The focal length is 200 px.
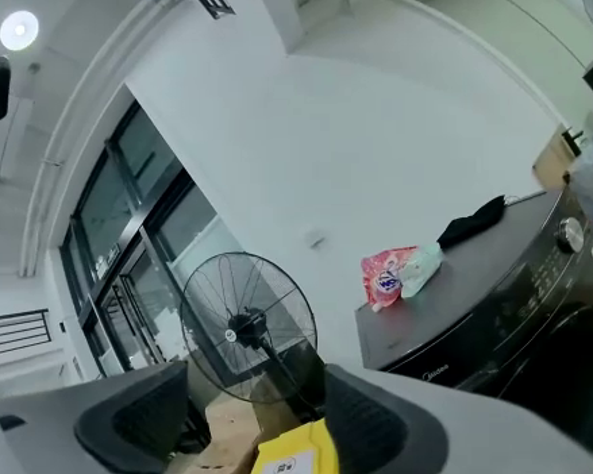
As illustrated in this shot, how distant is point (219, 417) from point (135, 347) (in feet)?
5.75

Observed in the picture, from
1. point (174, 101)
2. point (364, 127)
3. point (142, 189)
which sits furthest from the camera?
point (142, 189)

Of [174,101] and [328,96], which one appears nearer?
[328,96]

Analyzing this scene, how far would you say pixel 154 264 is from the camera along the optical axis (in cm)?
182.8

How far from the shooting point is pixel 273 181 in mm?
1269

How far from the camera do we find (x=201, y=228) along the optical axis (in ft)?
6.10

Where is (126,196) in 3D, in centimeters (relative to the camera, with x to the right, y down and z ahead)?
(-221.7, -62.7, 213.2)

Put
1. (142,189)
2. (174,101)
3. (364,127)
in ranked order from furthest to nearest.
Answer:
(142,189), (174,101), (364,127)

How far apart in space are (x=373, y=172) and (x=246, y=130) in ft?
2.90

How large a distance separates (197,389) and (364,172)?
2.44 metres

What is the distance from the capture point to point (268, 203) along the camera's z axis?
4.136 feet

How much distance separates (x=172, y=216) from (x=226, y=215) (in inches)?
43.56

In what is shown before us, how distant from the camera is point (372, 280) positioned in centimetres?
67.2

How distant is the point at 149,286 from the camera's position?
189.1 cm

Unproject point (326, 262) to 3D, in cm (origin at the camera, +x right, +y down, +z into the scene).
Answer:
(16.9, 14.2, 115.2)

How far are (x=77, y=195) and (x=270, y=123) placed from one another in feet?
12.80

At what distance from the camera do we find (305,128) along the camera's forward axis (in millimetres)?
1253

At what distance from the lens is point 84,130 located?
2.02m

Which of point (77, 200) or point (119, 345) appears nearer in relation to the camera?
point (119, 345)

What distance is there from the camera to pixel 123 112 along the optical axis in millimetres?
2371

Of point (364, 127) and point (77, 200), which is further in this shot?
point (77, 200)

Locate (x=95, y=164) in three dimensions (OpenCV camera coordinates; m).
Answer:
(-3.390, -1.451, 2.452)

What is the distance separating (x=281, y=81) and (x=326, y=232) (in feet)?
3.74
